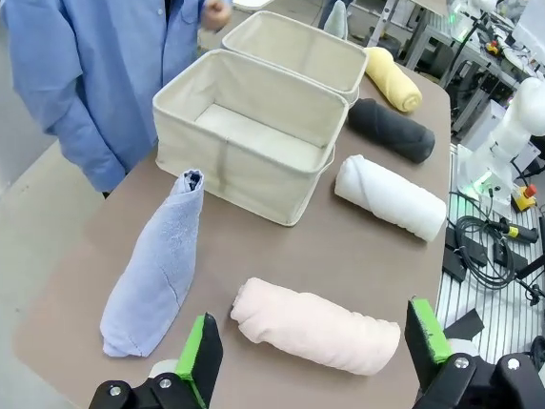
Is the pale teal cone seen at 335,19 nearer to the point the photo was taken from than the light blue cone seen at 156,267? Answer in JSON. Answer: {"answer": false}
